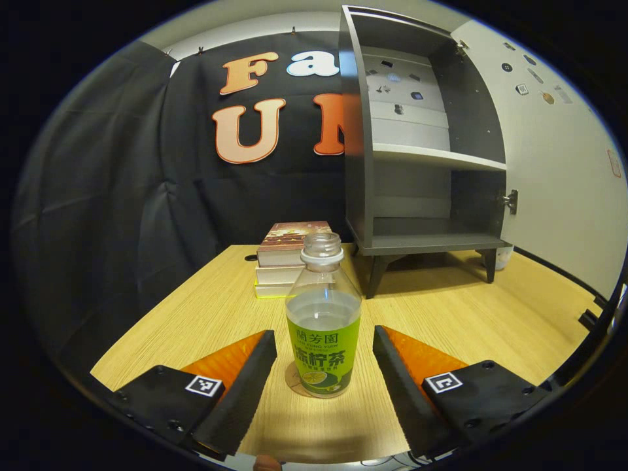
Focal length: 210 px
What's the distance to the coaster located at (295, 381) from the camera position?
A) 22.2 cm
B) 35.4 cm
A

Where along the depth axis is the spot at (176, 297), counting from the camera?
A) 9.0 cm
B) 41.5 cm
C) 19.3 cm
B

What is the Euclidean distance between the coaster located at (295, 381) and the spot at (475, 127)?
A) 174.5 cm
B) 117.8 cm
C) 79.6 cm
C

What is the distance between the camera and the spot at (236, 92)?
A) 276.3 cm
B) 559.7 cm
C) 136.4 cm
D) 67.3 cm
D

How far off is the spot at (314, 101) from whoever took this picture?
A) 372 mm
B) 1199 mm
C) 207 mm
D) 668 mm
D

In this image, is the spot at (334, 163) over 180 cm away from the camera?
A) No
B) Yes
A

